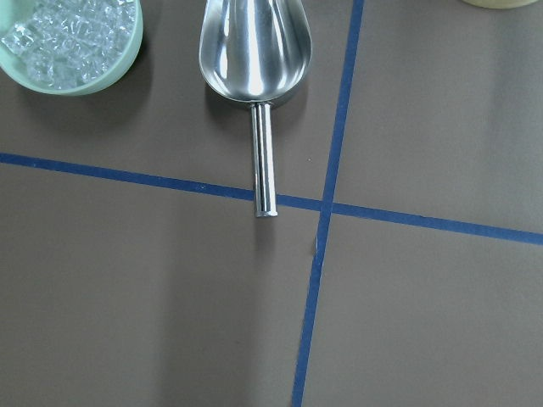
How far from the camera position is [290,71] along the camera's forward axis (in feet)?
1.113

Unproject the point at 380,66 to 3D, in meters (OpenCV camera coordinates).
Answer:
(0.101, -0.127, 0.366)

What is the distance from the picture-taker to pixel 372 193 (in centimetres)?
36.3

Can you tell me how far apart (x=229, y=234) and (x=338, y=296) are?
11.7cm

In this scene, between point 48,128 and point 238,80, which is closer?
point 238,80

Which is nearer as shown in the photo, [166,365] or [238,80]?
[238,80]

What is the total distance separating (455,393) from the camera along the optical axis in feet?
1.158

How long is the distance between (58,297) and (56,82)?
0.201 meters

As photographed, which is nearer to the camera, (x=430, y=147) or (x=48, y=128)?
(x=430, y=147)

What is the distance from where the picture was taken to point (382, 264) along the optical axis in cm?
36.1

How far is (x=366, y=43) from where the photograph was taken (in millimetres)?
367

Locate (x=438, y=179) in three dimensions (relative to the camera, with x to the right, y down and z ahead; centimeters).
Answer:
(15.2, -2.1, 36.0)

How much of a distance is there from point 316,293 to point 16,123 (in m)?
0.337

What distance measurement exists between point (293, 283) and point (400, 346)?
11.1cm

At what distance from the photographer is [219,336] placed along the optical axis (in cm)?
36.8

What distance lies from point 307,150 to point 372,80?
8.9 cm

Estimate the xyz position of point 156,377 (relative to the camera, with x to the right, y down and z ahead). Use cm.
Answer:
(-11.0, 16.6, 37.1)

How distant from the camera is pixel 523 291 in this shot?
0.352 m

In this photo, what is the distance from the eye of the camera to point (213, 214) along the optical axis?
14.65 inches

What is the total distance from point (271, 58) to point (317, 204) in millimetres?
137

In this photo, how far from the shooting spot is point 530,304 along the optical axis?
35.1 centimetres
